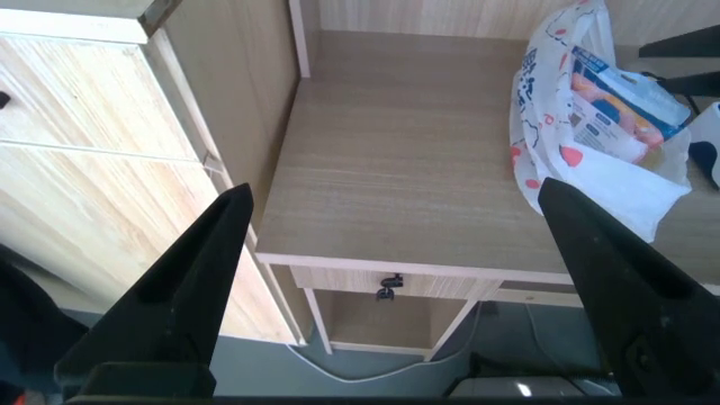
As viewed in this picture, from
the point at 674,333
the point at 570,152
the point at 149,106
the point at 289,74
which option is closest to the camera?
the point at 674,333

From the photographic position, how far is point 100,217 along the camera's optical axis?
1.653ft

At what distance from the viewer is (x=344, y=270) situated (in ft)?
1.63

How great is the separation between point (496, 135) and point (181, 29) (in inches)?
17.28

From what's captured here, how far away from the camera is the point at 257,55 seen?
1.484 ft

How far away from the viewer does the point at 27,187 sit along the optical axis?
18.14 inches

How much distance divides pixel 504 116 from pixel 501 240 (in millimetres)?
229

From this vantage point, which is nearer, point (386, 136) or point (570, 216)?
point (570, 216)

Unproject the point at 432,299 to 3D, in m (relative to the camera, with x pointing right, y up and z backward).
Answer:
(0.194, -0.243, -1.000)

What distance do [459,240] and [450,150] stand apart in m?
0.15

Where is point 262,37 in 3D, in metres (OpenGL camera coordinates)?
(-0.123, 0.216, -0.465)

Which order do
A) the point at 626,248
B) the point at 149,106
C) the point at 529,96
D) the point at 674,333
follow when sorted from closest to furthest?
the point at 674,333 < the point at 626,248 < the point at 149,106 < the point at 529,96

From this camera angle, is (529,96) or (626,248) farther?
(529,96)

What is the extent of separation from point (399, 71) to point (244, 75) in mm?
306

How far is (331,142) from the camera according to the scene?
544mm

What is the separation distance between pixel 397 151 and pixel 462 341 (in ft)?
2.54

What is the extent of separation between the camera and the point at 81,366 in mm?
68

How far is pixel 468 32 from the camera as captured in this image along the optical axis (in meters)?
0.69

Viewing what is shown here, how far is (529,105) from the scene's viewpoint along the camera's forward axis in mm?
506

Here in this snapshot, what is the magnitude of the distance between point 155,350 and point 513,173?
52.0 centimetres

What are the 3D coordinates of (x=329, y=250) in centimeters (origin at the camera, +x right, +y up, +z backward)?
(-3.7, -4.9, -44.3)

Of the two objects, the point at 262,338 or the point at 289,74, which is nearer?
the point at 289,74

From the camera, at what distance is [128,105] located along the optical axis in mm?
315
